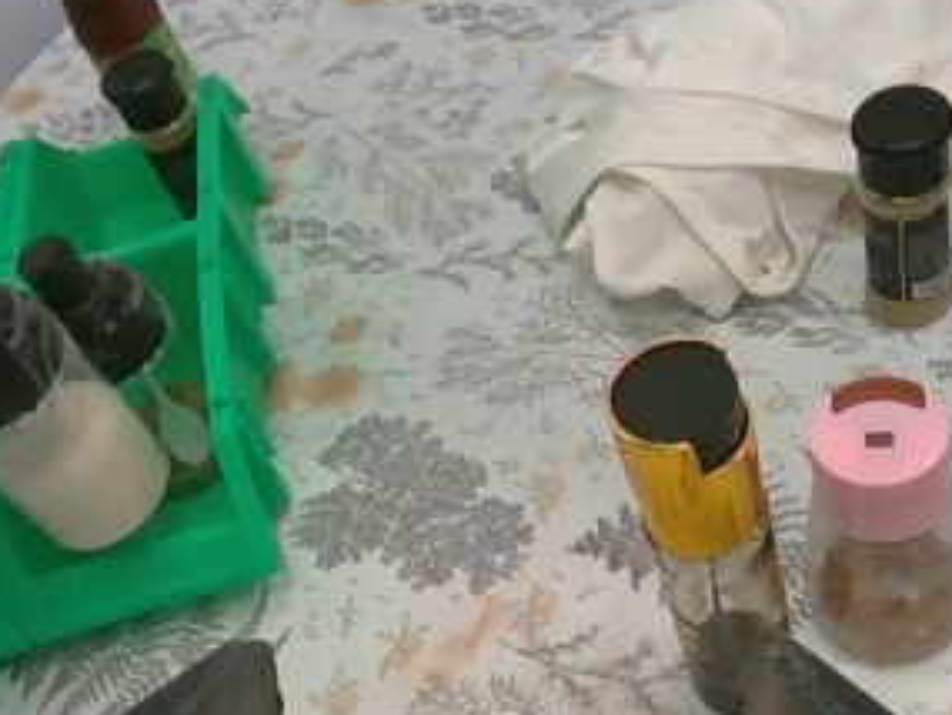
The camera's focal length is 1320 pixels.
the black-capped bottle at <906, 121> span across:
3 centimetres.
the black-capped bottle at <906, 121> to the pink-capped jar at <886, 519> straight line:
18 centimetres.
